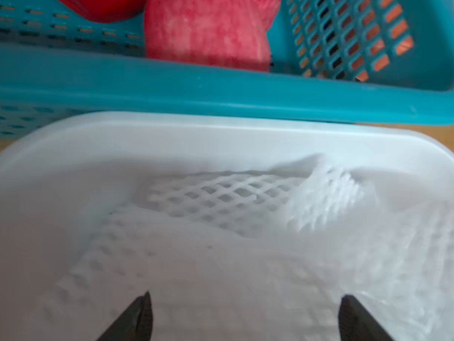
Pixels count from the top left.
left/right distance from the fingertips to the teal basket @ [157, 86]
My estimate is 24 millimeters left.

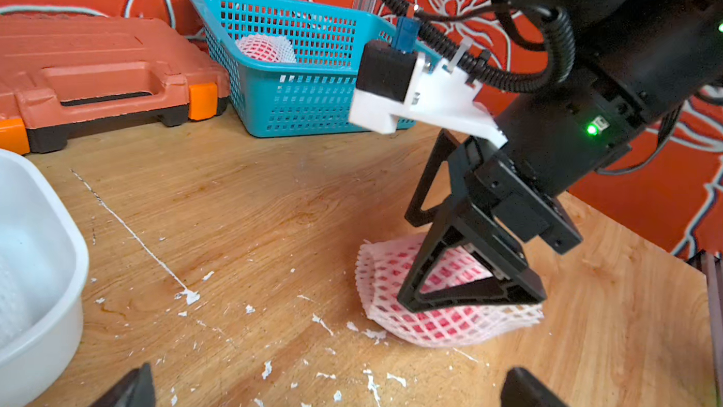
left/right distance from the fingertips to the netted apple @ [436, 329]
My estimate is 74 millimeters right.

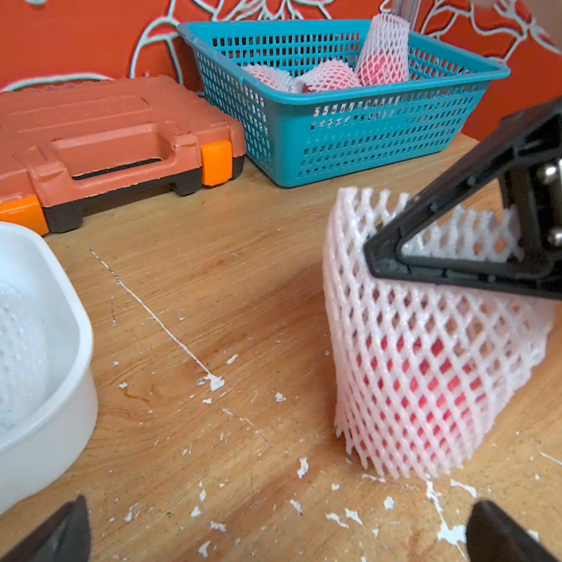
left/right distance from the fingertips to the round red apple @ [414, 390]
My estimate is 62 millimeters right.

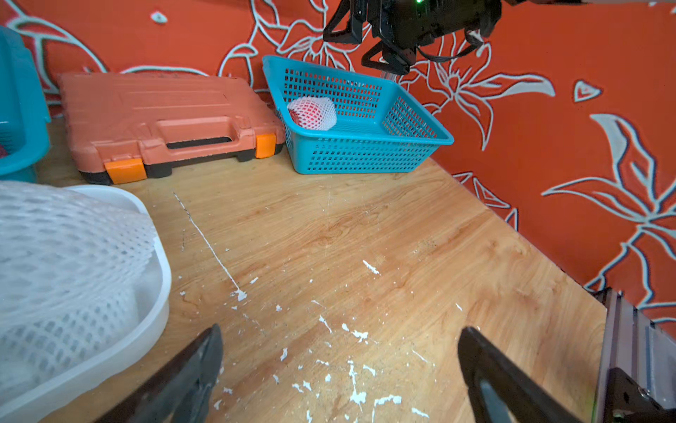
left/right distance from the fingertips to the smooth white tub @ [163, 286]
My estimate is 143 millimeters left.

